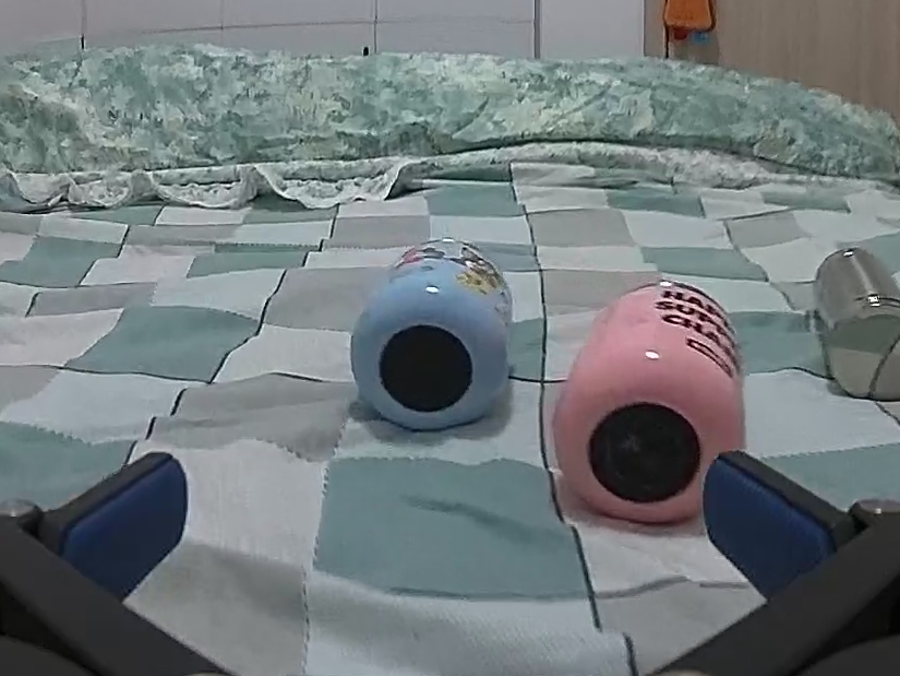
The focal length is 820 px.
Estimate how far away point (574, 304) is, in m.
0.595
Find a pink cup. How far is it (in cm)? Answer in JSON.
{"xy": [650, 420], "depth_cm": 31.2}
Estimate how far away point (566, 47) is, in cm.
222.0
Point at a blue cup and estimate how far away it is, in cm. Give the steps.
Position in the image: (432, 344)
Edges: (352, 331), (507, 338)
Apparent span = √((507 - 352)² + (338 - 331)²) = 155 px
Real span ≈ 7.8 cm
Depth = focal length · real span / apparent span = 820 · 7.8 / 155 = 41.3 cm
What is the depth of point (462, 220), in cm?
85.7
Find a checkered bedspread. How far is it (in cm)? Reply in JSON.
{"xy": [432, 546], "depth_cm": 30.7}
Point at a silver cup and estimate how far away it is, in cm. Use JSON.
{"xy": [874, 339], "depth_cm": 43.6}
